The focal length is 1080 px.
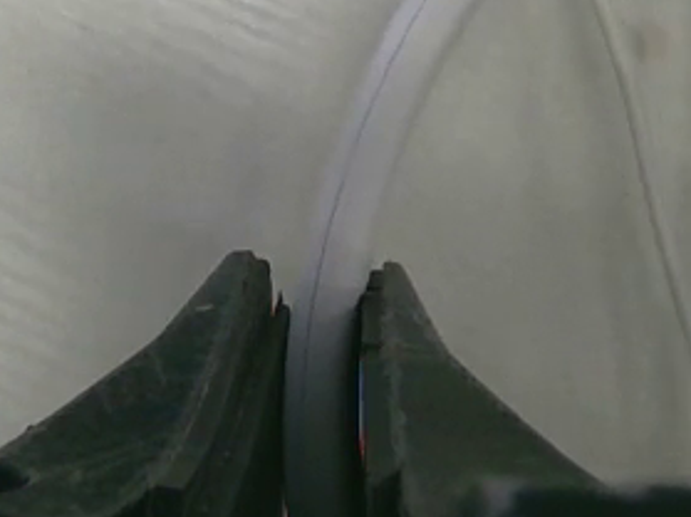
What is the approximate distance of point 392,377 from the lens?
0.099m

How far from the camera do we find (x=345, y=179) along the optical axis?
12.4cm

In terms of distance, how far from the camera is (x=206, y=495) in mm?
80

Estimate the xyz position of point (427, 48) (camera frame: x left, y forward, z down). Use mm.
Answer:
(-10, 123, -24)

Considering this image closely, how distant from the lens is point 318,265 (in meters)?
0.126

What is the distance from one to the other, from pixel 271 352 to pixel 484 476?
0.144 feet

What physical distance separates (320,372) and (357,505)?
0.052ft

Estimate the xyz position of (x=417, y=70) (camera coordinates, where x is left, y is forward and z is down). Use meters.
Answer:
(-0.008, 0.123, -0.022)

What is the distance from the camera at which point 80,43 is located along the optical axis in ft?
0.529

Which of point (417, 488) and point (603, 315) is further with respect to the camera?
point (603, 315)

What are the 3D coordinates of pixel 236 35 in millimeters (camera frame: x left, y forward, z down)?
(17, 165, -35)

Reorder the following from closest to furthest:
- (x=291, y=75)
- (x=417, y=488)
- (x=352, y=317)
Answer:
(x=417, y=488) < (x=352, y=317) < (x=291, y=75)

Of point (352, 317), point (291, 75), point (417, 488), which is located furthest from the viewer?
point (291, 75)

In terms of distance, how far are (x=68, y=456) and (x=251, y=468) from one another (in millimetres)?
23

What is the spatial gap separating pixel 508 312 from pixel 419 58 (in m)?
0.068

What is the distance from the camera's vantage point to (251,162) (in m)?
0.169

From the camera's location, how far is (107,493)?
71mm

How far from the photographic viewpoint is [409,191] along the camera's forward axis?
17.3 cm

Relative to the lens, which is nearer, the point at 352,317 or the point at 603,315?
the point at 352,317

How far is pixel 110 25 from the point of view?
0.161 meters

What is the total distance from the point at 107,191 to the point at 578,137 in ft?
0.251

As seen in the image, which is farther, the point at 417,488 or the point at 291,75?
the point at 291,75

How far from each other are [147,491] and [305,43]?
0.354ft
